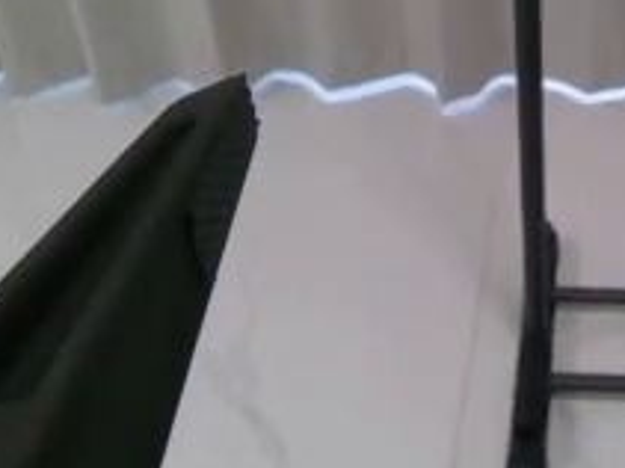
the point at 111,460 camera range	17 cm
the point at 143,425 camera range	18 cm
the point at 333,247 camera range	127 cm
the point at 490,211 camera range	129 cm
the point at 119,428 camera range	17 cm
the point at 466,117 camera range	147 cm
